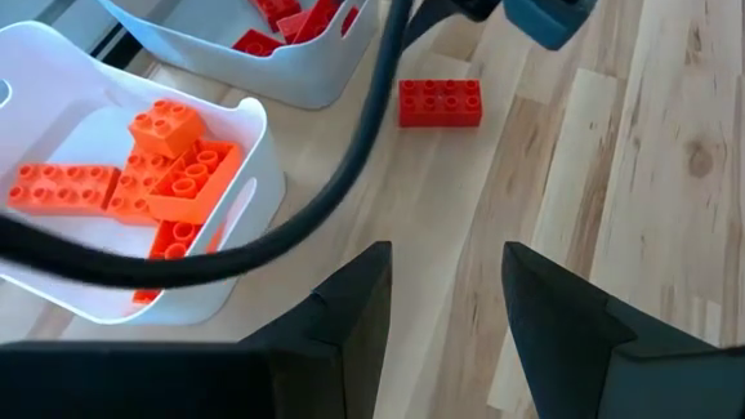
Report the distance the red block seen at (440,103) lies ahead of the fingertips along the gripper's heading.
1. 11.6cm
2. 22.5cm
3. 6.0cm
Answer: 2. 22.5cm
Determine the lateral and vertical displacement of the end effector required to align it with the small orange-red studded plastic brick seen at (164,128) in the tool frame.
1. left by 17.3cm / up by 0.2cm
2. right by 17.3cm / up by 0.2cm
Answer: 1. left by 17.3cm / up by 0.2cm
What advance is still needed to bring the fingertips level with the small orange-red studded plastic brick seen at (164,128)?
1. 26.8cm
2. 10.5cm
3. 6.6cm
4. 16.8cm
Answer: 4. 16.8cm
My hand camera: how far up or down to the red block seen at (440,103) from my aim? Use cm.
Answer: up by 0.9cm
